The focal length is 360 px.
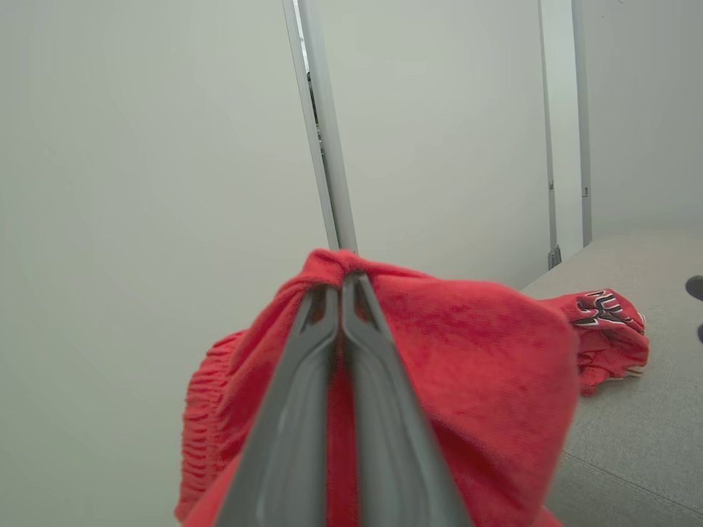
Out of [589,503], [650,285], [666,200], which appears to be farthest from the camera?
[666,200]

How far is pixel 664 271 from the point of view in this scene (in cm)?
73.5

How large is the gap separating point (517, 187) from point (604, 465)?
1029 millimetres

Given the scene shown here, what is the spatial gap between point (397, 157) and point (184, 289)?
0.56m

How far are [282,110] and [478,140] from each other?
655mm

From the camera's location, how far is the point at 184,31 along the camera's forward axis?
1.755 feet

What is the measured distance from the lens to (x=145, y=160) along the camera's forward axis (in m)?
0.53

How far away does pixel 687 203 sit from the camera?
96.4 centimetres

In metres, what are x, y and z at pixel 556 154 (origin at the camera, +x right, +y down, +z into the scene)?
(0.698, -0.374, 1.207)

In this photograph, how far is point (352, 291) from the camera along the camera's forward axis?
0.308 feet

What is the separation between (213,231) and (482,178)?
33.02 inches

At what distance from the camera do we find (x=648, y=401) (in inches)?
16.72

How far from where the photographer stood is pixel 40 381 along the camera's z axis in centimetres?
47.6

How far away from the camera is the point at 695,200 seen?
0.95m

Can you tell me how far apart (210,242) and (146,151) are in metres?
0.17

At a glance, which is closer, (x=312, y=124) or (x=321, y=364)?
(x=321, y=364)

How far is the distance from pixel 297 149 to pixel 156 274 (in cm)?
34.1

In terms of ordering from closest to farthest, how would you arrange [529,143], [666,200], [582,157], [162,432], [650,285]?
[162,432] → [650,285] → [666,200] → [582,157] → [529,143]

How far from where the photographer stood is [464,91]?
0.99m

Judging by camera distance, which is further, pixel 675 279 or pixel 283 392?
pixel 675 279

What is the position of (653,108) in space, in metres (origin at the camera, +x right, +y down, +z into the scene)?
(0.832, -0.426, 0.949)

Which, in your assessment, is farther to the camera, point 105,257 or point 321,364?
point 105,257

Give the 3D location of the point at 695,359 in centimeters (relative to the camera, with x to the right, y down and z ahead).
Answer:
(45.8, 12.9, 46.6)
